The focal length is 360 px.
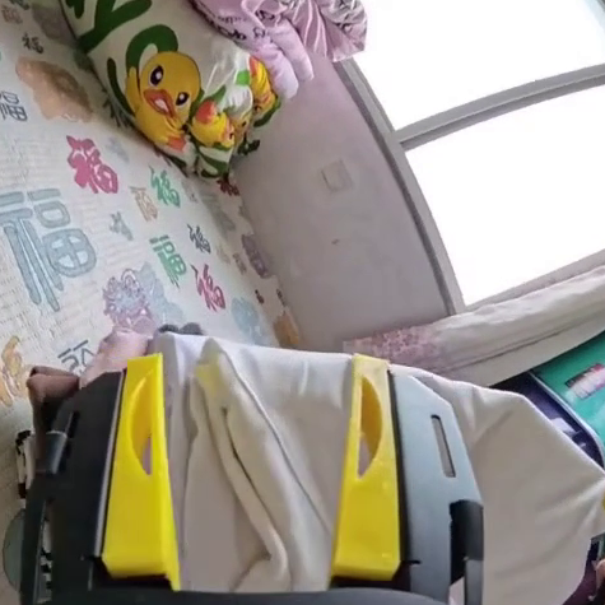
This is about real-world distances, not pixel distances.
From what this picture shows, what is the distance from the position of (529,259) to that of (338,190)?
2.612 feet

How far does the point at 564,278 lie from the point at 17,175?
1.604 metres

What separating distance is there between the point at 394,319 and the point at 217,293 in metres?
0.626

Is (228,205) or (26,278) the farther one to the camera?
(228,205)

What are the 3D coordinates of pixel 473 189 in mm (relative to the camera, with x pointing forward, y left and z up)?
(1273, -654, 439)

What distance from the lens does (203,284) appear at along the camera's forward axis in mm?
713

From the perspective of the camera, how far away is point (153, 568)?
5.1 centimetres

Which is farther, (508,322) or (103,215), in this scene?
(508,322)

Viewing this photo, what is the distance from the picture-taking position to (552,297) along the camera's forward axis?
96.4 centimetres

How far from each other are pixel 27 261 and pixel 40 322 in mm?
75

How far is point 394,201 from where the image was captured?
3.676ft

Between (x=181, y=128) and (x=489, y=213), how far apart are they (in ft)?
3.681

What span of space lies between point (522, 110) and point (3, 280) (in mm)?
1672

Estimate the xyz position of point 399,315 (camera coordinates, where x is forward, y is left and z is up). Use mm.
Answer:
(1146, -314, -37)

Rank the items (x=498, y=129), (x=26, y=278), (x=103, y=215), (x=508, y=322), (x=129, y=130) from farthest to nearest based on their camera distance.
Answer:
(x=498, y=129) → (x=508, y=322) → (x=129, y=130) → (x=103, y=215) → (x=26, y=278)

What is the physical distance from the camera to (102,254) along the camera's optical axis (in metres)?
0.447

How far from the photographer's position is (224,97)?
2.192 feet

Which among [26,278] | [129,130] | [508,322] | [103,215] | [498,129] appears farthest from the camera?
[498,129]

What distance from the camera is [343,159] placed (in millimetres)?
1121

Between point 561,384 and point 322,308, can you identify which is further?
point 322,308

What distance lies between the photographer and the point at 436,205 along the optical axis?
130.4cm

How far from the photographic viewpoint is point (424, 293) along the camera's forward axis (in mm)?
1129

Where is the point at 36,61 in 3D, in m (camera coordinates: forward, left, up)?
(0.444, 0.445, 0.451)
